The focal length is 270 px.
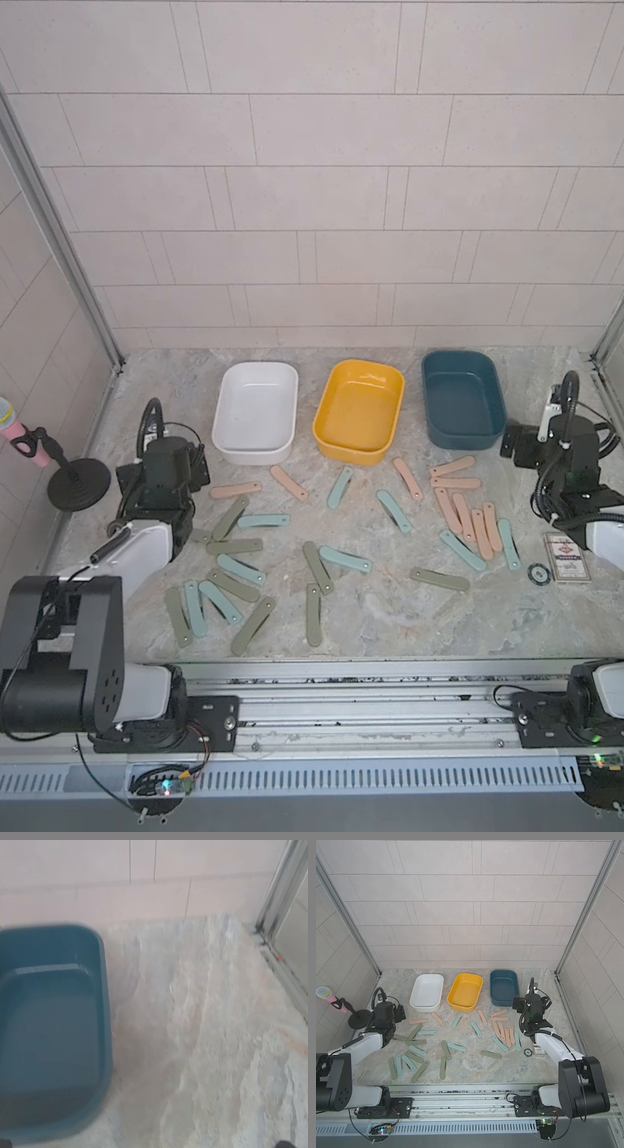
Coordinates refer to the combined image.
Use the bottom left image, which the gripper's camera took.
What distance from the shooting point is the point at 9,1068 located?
0.279 metres

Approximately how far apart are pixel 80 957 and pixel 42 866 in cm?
13.4

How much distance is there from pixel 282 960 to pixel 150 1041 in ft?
0.918

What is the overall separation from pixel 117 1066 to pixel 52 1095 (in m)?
0.072

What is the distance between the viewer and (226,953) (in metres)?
0.416

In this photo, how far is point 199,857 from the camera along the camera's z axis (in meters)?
0.414

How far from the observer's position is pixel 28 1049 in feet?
0.962

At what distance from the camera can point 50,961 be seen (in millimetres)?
370

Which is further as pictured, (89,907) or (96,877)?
(89,907)

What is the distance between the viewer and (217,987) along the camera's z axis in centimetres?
37.1

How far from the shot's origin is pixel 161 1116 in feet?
0.866

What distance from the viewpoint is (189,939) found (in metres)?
0.432

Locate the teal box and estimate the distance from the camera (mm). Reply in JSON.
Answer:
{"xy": [34, 933], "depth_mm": 340}

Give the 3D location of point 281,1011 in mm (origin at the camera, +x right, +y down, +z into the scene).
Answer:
(163, 22, 353)

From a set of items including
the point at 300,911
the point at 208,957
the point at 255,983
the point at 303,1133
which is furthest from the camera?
the point at 300,911

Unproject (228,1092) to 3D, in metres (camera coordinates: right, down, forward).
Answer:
(0.078, 0.097, 0.283)

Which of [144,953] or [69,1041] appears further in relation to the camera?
[144,953]

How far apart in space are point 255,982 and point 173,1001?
123mm
